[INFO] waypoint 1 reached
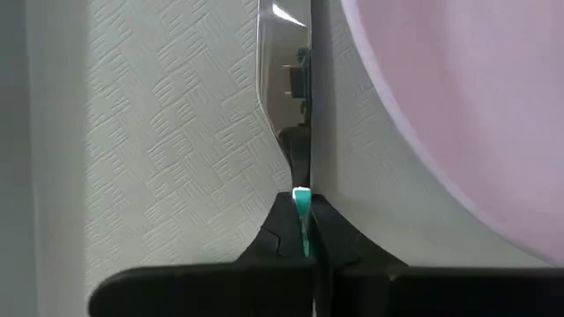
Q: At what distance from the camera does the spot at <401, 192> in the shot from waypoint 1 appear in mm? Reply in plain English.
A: I'd say 113 mm.
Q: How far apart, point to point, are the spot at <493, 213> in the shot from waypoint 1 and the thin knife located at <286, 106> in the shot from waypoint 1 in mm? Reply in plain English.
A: Looks like 82 mm.
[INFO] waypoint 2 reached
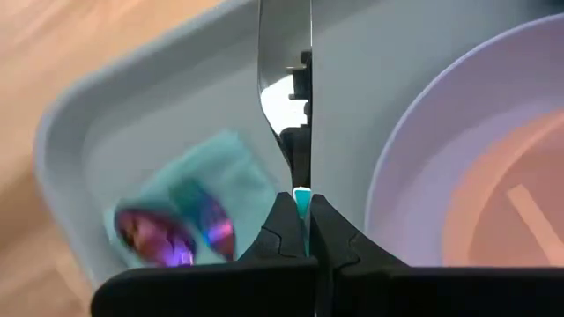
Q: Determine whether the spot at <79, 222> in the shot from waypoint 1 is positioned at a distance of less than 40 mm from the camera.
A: no
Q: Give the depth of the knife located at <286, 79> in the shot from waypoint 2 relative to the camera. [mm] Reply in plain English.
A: 107 mm.
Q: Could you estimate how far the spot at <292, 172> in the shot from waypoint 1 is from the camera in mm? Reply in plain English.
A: Somewhere near 104 mm.
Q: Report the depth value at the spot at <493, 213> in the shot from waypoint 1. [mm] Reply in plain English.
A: Around 99 mm.
